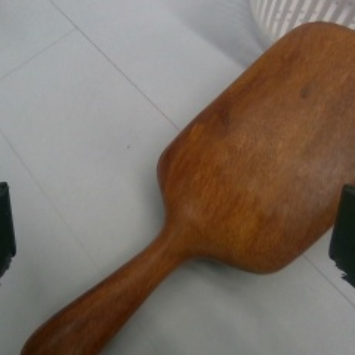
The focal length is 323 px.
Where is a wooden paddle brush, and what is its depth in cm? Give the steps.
Position in the image: (280, 156)
Opposite edges: (165, 153), (276, 269)
Apparent span = √((276 − 165)² + (269 − 153)²) = 161 px
Actual span ≈ 7.6 cm
Depth = focal length × actual span / apparent span = 323 × 7.6 / 161 = 15.2 cm
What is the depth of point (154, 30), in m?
0.239
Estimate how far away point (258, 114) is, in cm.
15.5
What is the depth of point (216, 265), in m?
0.177
